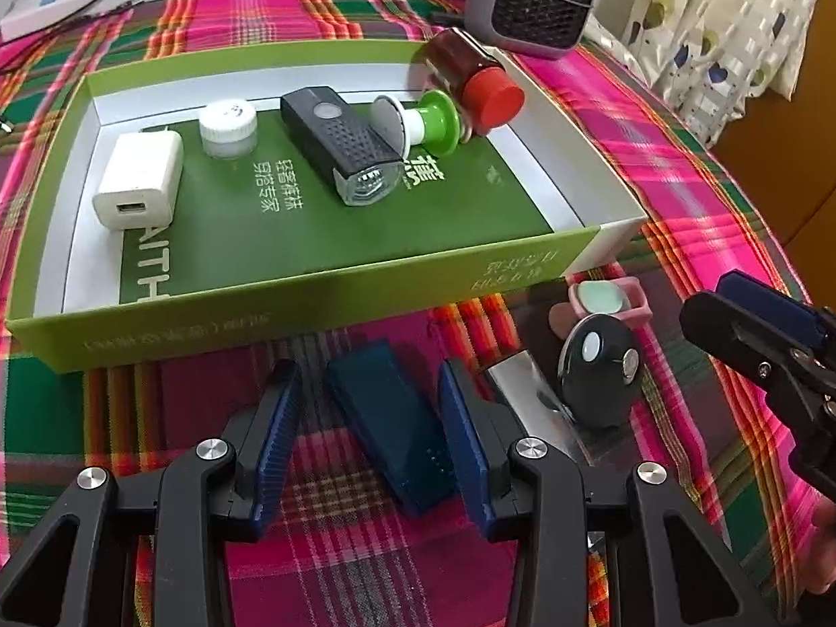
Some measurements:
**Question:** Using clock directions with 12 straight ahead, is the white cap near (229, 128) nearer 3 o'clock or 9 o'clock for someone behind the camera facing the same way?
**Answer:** 9 o'clock.

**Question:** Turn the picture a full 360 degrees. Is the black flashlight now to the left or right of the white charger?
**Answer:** Right.

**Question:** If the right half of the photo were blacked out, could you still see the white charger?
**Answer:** Yes.

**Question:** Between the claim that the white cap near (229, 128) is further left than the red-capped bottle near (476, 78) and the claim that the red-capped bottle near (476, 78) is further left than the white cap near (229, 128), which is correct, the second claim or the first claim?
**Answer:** The first claim.

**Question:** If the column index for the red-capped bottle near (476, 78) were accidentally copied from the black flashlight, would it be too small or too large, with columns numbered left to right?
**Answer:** Too small.

